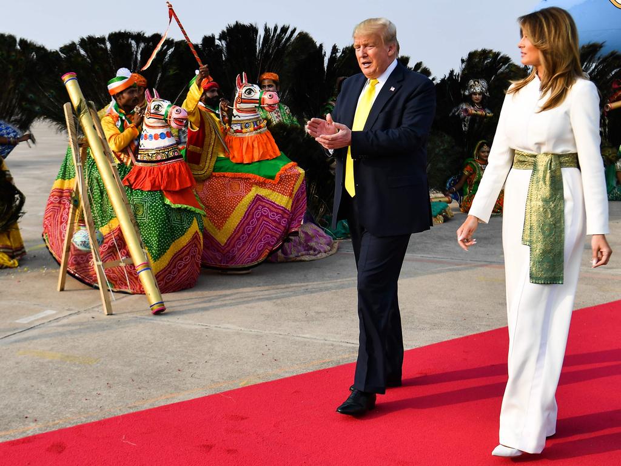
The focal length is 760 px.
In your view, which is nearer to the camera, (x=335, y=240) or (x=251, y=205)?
(x=251, y=205)

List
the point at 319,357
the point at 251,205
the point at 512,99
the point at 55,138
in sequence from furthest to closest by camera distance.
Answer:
1. the point at 55,138
2. the point at 251,205
3. the point at 319,357
4. the point at 512,99

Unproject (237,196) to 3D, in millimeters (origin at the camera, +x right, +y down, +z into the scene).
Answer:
(-620, -311, 6414)

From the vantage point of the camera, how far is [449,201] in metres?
10.4

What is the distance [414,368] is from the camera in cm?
415

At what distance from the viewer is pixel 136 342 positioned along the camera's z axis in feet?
15.3

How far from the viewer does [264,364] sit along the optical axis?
167 inches

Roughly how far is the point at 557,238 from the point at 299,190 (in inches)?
147

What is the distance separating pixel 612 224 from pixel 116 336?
21.9ft

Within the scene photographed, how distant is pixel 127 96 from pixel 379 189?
10.2ft

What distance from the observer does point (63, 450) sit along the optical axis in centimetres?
317

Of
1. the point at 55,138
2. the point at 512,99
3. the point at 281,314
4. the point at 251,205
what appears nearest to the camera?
the point at 512,99

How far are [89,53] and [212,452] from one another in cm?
508

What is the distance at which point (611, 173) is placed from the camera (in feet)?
37.9

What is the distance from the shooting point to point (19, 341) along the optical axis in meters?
4.67

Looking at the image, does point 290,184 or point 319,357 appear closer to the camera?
point 319,357

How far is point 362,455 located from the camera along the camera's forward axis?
308 cm

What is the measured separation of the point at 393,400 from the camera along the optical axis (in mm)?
3693

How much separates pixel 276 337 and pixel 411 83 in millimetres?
2002

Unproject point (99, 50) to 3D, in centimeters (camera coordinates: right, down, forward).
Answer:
(-199, -173, 714)

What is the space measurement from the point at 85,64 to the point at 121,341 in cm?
346

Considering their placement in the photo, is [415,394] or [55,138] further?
[55,138]

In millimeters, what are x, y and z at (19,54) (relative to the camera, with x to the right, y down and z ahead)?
(-2757, -1684, 7148)
